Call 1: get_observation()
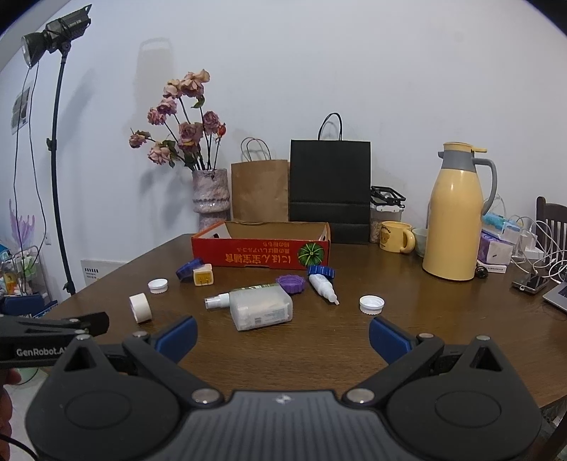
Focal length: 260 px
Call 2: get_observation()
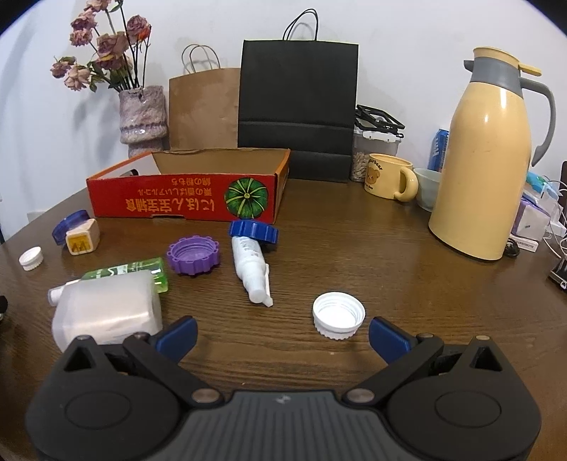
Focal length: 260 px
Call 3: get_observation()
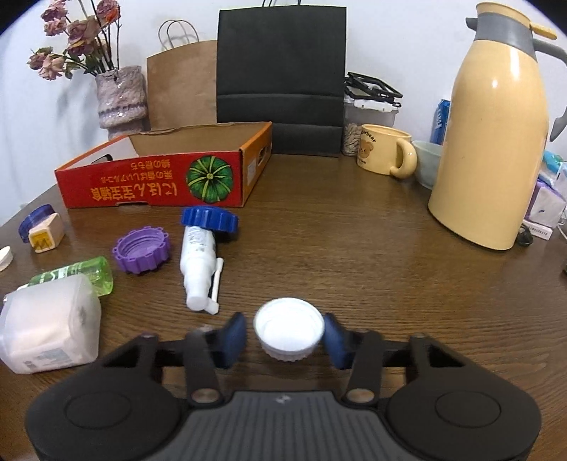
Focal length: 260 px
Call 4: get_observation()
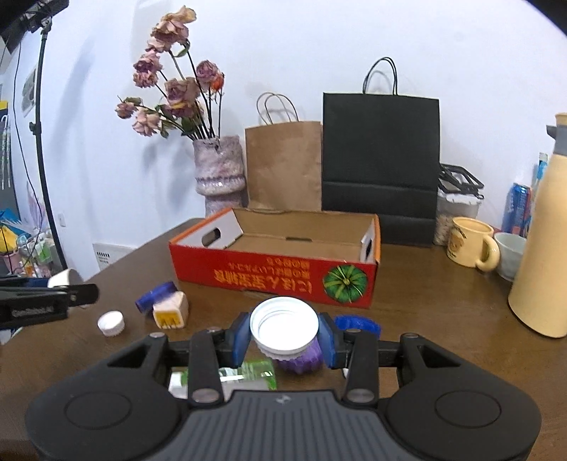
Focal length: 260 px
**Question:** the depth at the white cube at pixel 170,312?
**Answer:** ~310 mm.

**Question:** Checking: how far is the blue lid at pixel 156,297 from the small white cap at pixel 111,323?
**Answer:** ~82 mm.

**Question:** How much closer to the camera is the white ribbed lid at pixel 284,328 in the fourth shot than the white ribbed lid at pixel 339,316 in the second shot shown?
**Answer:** 61 mm.

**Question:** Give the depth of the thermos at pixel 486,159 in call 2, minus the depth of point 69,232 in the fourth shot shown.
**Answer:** -954 mm.

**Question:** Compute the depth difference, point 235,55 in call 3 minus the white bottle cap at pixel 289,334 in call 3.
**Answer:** ~273 mm.

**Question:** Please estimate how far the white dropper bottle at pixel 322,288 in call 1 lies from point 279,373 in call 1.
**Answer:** ~204 mm.

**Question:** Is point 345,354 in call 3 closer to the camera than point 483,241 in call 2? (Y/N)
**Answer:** Y.

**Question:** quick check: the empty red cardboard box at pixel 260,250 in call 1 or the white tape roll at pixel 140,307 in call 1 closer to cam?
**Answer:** The white tape roll.

